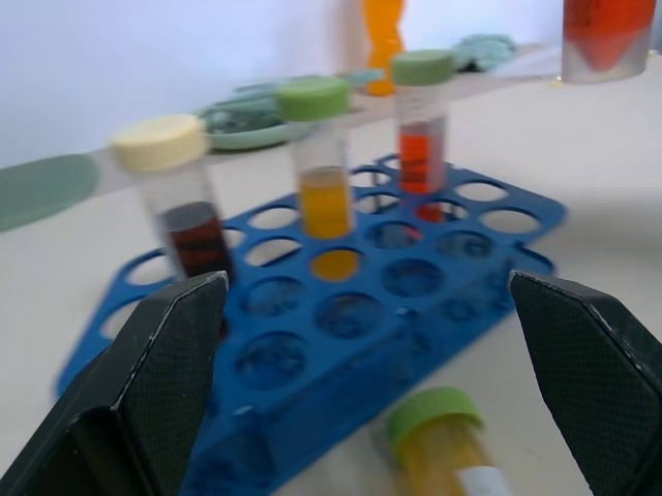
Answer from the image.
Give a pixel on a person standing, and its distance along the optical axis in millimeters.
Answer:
not in the image
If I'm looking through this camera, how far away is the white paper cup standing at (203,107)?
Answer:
can't see any white paper cup standing
